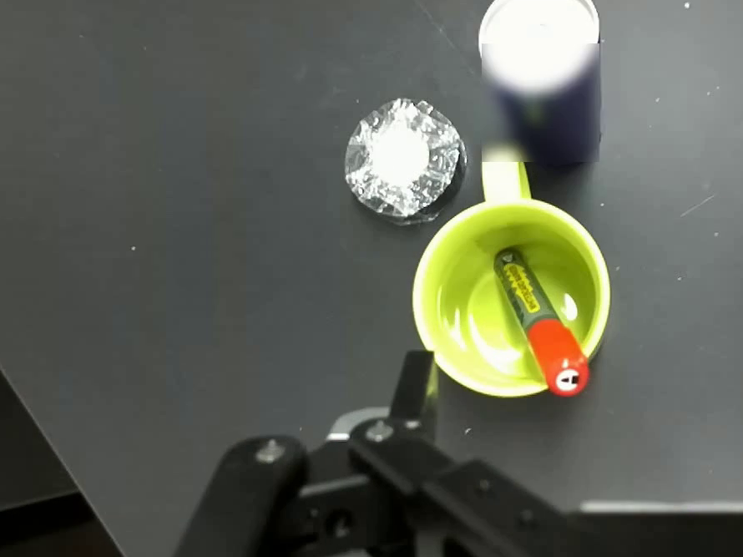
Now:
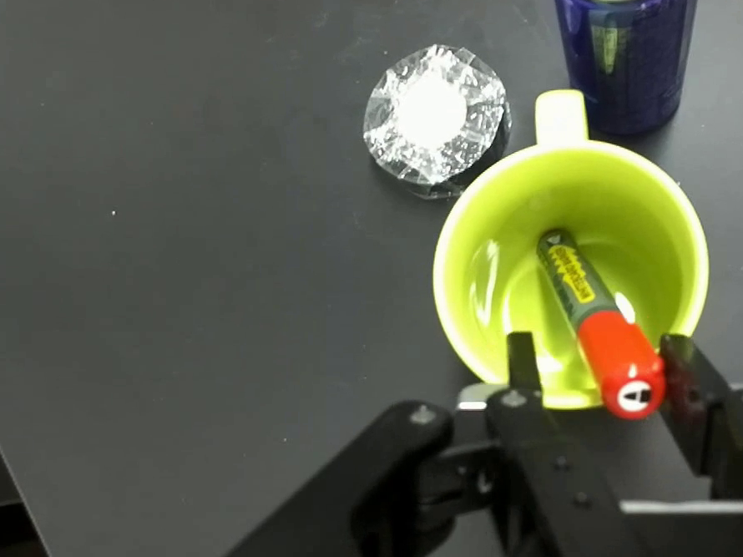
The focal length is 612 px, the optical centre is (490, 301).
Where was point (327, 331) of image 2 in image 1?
[328, 339]
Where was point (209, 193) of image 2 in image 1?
[217, 228]
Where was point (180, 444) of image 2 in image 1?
[214, 439]
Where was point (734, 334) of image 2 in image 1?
[650, 322]
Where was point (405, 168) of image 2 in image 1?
[382, 203]
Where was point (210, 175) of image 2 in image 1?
[216, 213]
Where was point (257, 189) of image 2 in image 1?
[258, 223]
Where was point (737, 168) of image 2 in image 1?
[648, 189]
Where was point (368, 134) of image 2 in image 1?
[349, 176]
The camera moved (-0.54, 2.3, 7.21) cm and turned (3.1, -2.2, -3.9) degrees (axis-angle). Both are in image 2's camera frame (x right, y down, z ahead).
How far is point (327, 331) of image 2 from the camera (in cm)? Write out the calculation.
Match in image 1: (328, 339)
Lens distortion: small
With the camera's turn undone = (328, 339) rotated by (-3.1, 2.2, 3.9) degrees = (349, 362)
Parallax in y = 362 - 331 = 31 px
Pixels from centre = 362 - 301 = 61 px
Depth = (focal length × move down - pixels from centre × move ahead) / parallax = (612 × 2.3 - 61 × 7.21) / 31 = (1407.6 - 439.81) / 31 = 967.79 / 31 = 31.2 cm
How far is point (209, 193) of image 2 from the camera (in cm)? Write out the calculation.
Match in image 1: (217, 228)
Lens distortion: small
With the camera's turn undone = (217, 228) rotated by (-3.1, 2.2, 3.9) degrees = (250, 245)
Parallax in y = 245 - 193 = 52 px
Pixels from centre = 245 - 301 = -56 px
Depth = (focal length × move down - pixels from centre × move ahead) / parallax = (612 × 2.3 - (-56) × 7.21) / 52 = (1407.6 - (-403.76)) / 52 = 1811.36 / 52 = 34.8 cm
